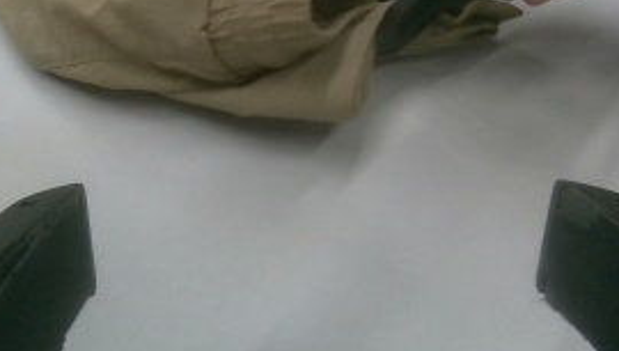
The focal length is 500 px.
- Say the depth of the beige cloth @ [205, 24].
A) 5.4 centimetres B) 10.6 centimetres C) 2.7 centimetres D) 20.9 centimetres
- D
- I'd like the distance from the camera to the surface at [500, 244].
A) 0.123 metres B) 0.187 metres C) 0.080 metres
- B
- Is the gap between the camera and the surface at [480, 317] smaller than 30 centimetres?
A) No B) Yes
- B
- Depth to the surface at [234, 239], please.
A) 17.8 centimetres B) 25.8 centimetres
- A
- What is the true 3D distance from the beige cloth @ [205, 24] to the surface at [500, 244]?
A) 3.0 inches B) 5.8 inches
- B
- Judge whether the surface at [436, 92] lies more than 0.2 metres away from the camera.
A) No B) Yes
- B
